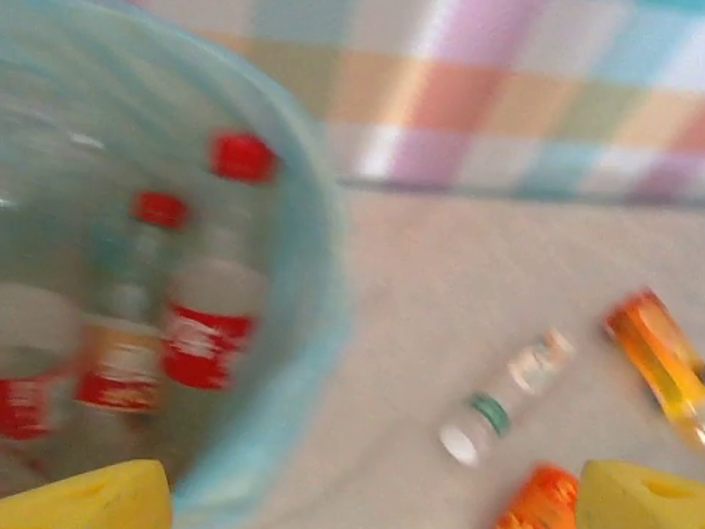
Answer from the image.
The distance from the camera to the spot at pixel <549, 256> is 685 millimeters.
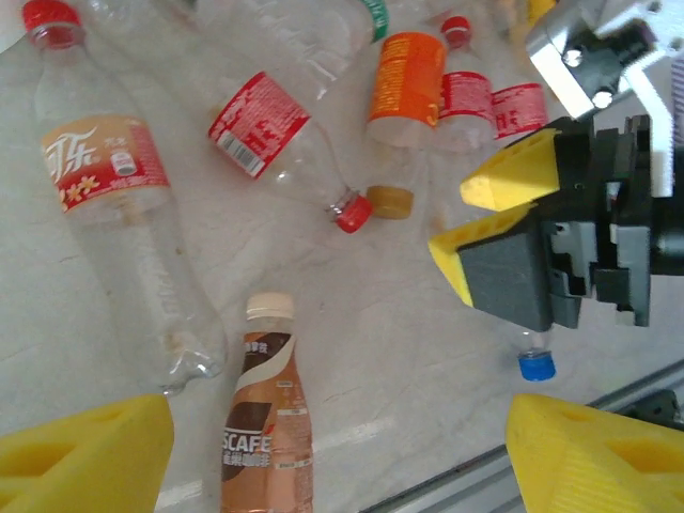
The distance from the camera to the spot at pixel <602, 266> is 166 millimeters.
